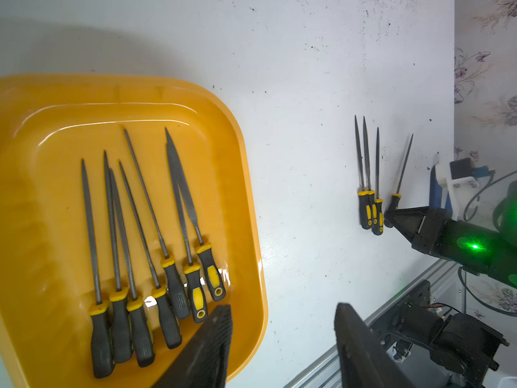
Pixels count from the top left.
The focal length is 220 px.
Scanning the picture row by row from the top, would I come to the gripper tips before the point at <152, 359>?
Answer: Yes.
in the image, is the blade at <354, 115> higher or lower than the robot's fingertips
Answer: In the image, the blade at <354, 115> appears higher than the robot's fingertips.
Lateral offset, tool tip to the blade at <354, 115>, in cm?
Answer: It's 11.1cm right.
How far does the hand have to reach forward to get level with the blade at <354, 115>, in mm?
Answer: The blade at <354, 115> is 299mm ahead.
